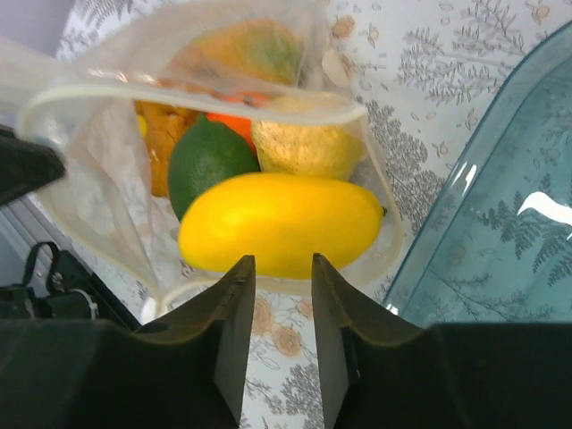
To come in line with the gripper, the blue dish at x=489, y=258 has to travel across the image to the left.
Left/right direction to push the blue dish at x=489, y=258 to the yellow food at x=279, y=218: left.
